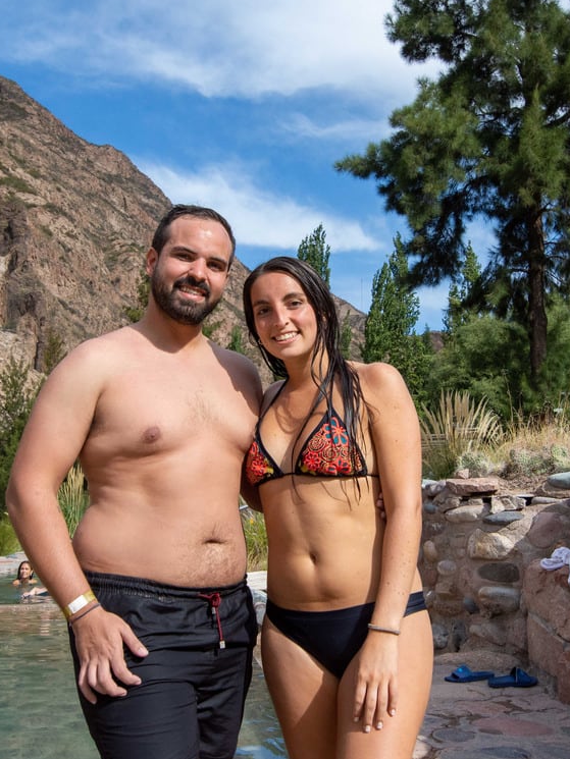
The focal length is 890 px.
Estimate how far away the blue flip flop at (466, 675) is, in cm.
493.0
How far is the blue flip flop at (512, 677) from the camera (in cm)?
474.6
